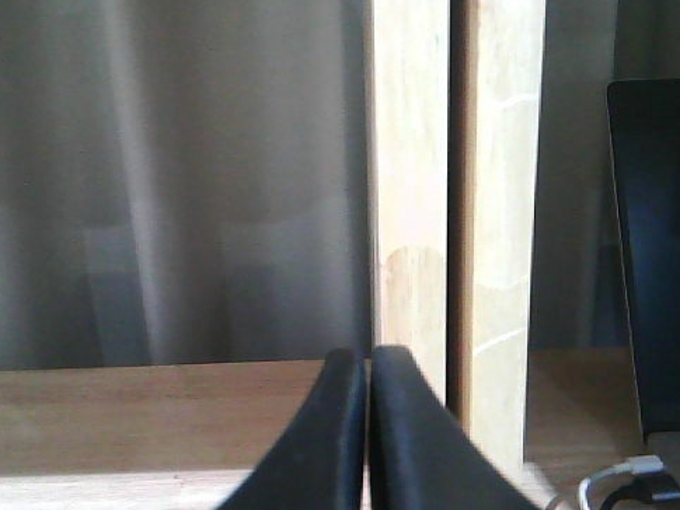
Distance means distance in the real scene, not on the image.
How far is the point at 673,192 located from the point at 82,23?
1.384 ft

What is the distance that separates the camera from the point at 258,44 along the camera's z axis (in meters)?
0.525

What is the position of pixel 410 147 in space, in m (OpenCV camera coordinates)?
(0.021, -0.032, 0.208)

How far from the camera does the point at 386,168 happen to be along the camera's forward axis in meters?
0.202

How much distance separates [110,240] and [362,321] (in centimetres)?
21.4

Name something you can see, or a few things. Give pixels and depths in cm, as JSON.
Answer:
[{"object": "grey curtain", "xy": [146, 126], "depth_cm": 53.8}]

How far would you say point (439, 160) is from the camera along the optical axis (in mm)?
220

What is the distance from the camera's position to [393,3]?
199 millimetres

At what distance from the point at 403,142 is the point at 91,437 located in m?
0.332

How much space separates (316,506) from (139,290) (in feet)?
1.755

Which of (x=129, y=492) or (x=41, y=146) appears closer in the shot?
(x=129, y=492)

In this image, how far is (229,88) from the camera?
0.535m

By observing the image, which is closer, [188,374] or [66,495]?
[66,495]

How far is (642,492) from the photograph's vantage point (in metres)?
0.363

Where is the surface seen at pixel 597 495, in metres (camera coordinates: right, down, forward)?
(0.136, 0.127, 0.373)

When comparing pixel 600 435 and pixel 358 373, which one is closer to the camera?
pixel 358 373

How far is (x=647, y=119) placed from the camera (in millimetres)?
416

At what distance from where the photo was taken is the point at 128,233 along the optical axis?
1.858 ft
